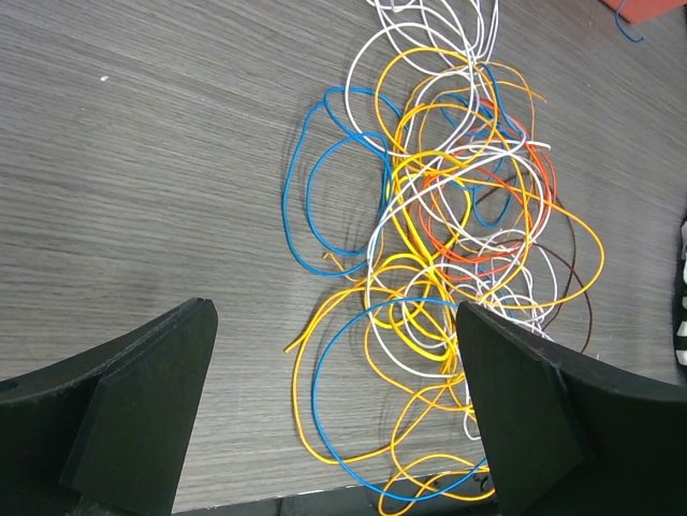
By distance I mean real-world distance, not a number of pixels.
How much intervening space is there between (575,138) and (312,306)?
32.8cm

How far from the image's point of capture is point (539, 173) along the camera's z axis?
0.379 meters

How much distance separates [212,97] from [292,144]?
53mm

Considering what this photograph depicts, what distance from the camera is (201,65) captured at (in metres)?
0.229

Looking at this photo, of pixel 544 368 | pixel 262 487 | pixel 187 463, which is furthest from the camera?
pixel 262 487

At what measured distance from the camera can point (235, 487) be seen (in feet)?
0.785

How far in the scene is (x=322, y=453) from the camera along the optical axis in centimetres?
26.8

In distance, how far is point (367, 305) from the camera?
0.279 metres

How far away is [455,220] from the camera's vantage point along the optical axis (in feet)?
0.995

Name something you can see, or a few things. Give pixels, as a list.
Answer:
- cables (451,215)

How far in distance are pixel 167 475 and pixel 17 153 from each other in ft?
0.542

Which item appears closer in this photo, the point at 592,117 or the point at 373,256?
the point at 373,256

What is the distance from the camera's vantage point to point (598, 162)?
1.435 ft

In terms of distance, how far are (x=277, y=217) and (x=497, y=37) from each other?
258 mm

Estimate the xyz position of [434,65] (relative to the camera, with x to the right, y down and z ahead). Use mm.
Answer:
(68, -147, 317)

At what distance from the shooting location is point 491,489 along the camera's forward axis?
1.156 feet

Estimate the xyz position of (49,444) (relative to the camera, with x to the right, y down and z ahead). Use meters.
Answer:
(-0.046, 0.029, 0.065)

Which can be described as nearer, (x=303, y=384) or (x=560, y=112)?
(x=303, y=384)
